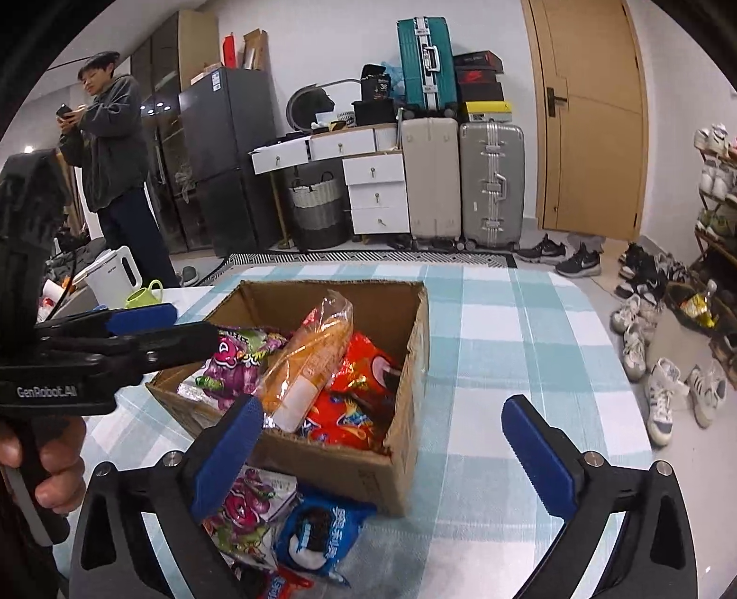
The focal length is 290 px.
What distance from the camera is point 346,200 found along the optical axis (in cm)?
185.5

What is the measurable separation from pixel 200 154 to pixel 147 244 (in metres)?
0.987

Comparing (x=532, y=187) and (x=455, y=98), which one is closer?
(x=455, y=98)

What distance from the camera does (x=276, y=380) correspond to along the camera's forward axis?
177 millimetres

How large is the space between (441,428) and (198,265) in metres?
2.432

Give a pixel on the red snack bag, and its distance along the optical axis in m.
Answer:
[355,395], 0.208 m

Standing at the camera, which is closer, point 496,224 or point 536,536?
point 536,536

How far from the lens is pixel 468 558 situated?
127mm

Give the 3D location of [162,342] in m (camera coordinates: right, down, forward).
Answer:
(-0.090, 0.017, 0.102)

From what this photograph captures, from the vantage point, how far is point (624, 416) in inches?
7.15

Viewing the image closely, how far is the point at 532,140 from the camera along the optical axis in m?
1.516

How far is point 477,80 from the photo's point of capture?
119.0cm

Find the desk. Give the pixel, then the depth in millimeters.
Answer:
(502, 348), 299 millimeters

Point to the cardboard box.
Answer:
(407, 406)

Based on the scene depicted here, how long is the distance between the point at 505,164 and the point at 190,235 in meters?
2.524

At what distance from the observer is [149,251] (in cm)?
112.0

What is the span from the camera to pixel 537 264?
1342 millimetres

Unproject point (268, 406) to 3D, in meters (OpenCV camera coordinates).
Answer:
(-0.062, 0.065, 0.163)

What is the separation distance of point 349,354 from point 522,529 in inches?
7.65

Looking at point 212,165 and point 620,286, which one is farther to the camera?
point 212,165
